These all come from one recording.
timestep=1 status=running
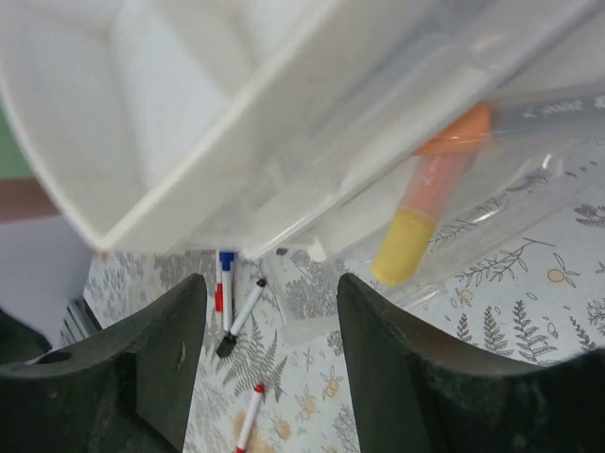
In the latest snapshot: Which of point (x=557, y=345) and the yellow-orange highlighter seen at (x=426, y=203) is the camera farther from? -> Point (x=557, y=345).
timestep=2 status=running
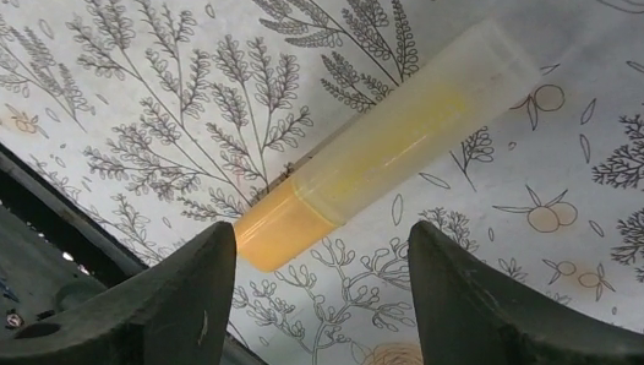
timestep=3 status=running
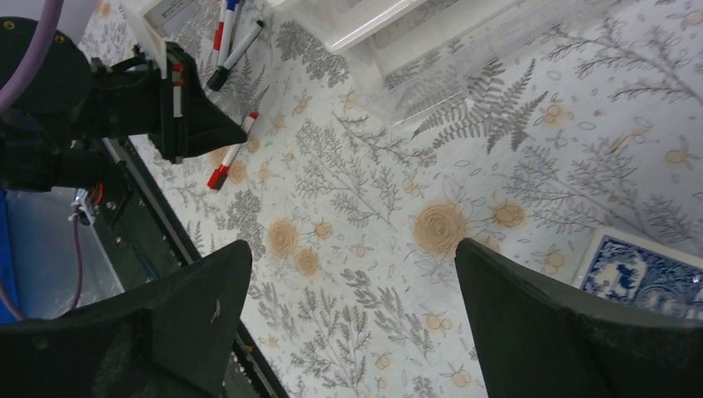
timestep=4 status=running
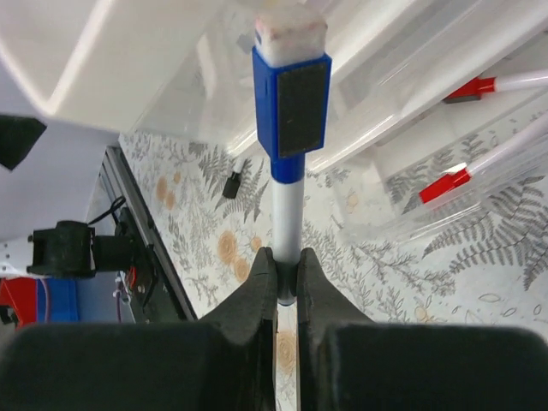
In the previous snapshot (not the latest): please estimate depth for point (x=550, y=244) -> Approx. 25.9 centimetres.
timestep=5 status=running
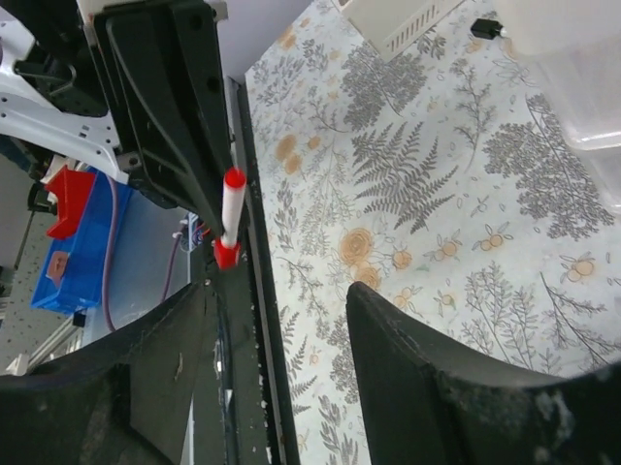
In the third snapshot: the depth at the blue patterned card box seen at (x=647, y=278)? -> Approx. 21.6 centimetres.
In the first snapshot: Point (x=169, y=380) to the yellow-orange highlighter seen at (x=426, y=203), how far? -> Approx. 16.9 centimetres.
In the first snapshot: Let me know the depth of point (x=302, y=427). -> Approx. 38.0 centimetres.
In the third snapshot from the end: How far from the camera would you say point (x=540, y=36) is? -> Approx. 27.2 centimetres.
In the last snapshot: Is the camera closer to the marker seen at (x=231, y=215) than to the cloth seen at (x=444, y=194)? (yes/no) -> Yes.
